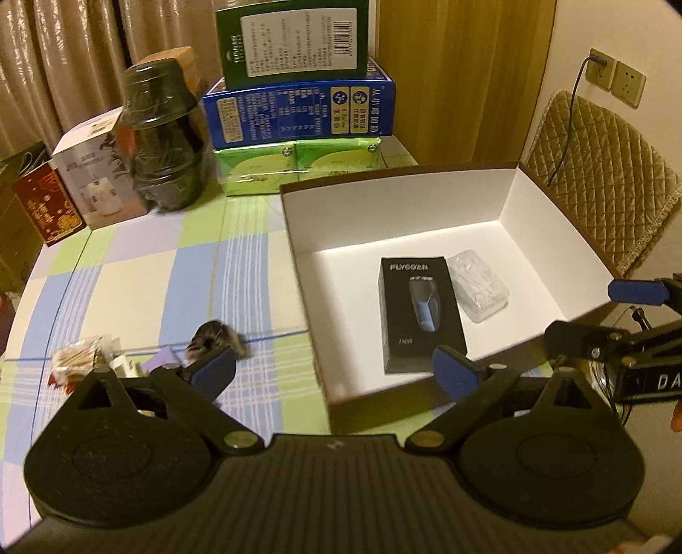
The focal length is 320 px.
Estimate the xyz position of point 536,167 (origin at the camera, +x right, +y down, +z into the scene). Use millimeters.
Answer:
(533, -272, 684)

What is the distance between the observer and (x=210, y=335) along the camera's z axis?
316 mm

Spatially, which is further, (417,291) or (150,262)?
(150,262)

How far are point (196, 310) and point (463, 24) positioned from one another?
0.749m

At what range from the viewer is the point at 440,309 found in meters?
0.312

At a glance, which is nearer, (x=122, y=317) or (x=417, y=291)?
(x=417, y=291)

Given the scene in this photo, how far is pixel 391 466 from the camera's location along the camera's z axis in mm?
52

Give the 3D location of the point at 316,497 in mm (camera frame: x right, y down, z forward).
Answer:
(-3, 39, 44)

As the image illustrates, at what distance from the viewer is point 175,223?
47.8 centimetres

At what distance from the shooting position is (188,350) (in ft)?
0.989

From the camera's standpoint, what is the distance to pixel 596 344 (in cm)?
11.6

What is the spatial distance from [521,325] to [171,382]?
387 mm

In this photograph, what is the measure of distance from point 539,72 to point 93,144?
1.018m

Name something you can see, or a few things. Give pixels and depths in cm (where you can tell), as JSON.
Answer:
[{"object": "quilted chair", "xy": [605, 179]}, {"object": "black shaver carton", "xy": [420, 315], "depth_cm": 30.8}, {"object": "clear plastic case", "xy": [479, 285]}, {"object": "white carton", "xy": [98, 170], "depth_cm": 39.9}, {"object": "dark wrapped jar", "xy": [164, 136], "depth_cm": 40.0}, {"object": "blue carton", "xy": [298, 111], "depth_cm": 41.2}]

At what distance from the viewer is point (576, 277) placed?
0.316 metres

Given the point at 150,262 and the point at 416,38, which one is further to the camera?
the point at 416,38

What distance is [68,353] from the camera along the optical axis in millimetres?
274

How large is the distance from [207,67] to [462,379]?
148.6cm
